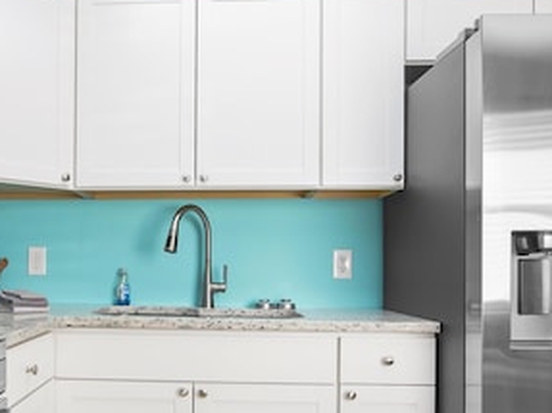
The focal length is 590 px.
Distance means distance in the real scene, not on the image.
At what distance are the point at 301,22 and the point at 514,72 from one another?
2.72 feet

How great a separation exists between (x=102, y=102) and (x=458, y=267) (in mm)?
1384

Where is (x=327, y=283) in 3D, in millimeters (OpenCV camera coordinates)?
(208, 330, 2532)

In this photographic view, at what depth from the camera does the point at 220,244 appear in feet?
8.22

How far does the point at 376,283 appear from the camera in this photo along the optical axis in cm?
255

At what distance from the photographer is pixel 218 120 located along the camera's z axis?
2.25 m

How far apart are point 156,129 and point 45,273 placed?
2.67ft

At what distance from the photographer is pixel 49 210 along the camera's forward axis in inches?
96.2

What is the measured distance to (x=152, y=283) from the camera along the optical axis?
2462 millimetres

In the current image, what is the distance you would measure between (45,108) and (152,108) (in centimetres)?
40

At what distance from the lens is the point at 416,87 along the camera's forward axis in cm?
223

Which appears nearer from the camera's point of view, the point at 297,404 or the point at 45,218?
the point at 297,404

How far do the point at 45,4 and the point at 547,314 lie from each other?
196 cm

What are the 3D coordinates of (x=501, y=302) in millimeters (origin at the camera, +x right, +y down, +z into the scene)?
(600, 269, 1714)

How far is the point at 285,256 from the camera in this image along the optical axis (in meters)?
2.53

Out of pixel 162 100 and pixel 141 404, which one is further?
pixel 162 100

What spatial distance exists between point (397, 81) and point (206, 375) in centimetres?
129

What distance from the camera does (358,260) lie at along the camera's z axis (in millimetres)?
2551

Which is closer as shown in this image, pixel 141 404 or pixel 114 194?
pixel 141 404

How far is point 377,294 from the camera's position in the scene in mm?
2542

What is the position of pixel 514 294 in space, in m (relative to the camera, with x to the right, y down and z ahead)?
(0.65, 0.25, 1.75)
